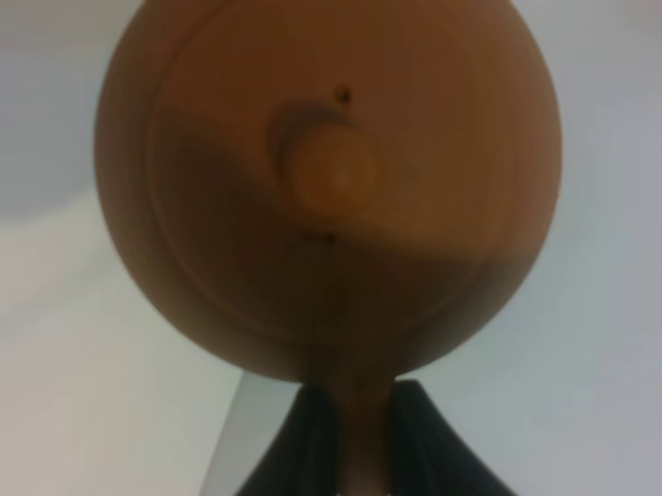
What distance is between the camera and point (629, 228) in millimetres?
320

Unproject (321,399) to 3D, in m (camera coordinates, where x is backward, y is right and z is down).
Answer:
(-0.107, -0.002, 0.025)

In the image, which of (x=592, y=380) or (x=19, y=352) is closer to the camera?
(x=19, y=352)

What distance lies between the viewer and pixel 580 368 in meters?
0.37

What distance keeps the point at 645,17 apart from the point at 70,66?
0.23 m

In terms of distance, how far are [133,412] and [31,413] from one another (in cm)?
7.7

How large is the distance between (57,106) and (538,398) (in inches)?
12.17

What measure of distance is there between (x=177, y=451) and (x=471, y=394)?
194 mm

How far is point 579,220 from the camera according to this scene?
1.054ft

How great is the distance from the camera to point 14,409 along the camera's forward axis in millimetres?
255

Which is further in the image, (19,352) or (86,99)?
(19,352)

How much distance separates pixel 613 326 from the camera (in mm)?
349

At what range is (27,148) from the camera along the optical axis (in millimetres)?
191

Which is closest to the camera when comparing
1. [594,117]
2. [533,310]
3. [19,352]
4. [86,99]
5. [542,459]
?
[86,99]

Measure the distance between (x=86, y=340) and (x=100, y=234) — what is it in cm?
5.6

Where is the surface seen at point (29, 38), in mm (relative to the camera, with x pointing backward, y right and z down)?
(-172, -82, -57)

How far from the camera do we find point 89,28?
0.19 metres

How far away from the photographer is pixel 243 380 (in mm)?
442

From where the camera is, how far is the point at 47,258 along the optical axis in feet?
0.73

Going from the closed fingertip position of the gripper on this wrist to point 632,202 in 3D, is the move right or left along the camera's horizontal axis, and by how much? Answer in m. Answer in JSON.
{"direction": "right", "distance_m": 0.144}

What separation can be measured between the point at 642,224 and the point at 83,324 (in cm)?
26.8

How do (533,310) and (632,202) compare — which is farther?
(533,310)

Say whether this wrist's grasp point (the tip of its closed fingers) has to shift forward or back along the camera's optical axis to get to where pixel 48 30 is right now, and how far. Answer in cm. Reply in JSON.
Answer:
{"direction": "forward", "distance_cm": 5.5}

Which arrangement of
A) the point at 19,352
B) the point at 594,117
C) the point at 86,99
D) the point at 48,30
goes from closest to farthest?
1. the point at 48,30
2. the point at 86,99
3. the point at 19,352
4. the point at 594,117

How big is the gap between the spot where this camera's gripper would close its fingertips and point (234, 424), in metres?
0.37

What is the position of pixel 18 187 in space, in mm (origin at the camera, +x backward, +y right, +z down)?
(-196, -97, -19)

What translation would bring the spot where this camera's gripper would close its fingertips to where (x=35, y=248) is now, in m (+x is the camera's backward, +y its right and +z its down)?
(-0.096, -0.104, -0.030)
